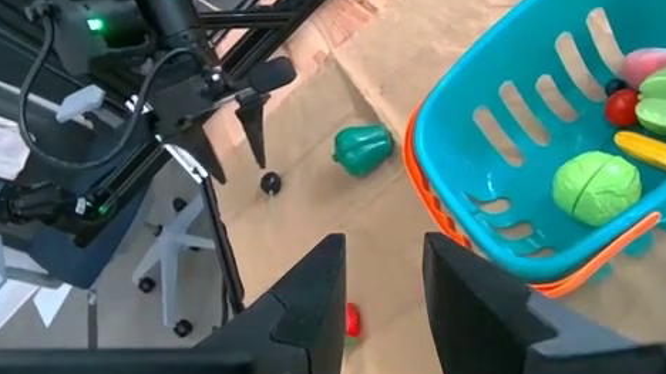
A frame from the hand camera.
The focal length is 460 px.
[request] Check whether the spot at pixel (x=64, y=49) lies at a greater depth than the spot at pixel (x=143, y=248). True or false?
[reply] False
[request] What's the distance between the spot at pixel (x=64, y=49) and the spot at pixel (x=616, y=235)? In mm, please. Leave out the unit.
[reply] 413
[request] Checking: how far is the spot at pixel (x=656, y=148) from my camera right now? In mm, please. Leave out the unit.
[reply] 295
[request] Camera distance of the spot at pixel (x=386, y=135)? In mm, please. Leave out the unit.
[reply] 447
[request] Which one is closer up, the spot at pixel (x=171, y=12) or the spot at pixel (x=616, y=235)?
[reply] spot at pixel (x=616, y=235)
